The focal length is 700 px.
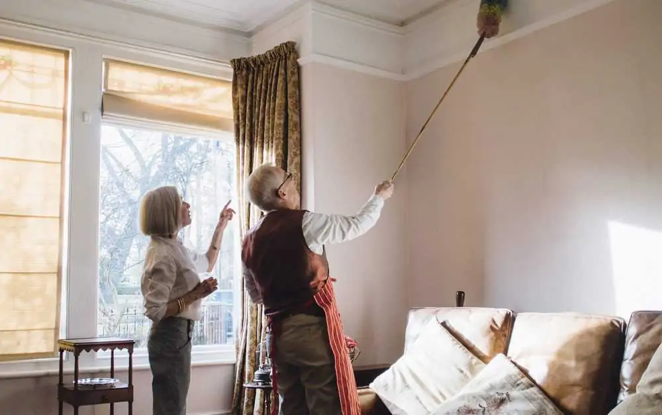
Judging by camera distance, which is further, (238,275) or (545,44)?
(238,275)

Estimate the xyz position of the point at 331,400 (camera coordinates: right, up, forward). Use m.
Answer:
(0.00, -0.73, 2.65)

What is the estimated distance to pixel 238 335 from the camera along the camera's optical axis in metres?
4.48

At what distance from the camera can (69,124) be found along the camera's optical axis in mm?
4094

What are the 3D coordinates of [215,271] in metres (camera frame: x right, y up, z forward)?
(-0.76, -0.42, 4.63)

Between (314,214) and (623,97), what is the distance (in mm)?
1673

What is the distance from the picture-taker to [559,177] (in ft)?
12.0

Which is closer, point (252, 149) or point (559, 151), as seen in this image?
point (559, 151)

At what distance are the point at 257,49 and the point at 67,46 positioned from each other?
1238mm

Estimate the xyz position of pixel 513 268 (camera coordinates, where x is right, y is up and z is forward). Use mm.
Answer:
(1007, -336, 3875)

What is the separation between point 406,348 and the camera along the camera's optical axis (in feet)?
12.2

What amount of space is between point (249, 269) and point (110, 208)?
1.77 m

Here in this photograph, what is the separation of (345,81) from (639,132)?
186 cm

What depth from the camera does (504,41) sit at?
3996 millimetres

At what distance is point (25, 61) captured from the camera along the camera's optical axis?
13.2 ft

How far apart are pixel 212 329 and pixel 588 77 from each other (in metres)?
2.73

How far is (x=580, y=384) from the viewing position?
2.78 m

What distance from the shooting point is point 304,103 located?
438cm

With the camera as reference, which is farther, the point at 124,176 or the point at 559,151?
the point at 124,176

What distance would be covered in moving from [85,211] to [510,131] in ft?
8.14

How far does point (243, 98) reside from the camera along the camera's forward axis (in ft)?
15.1
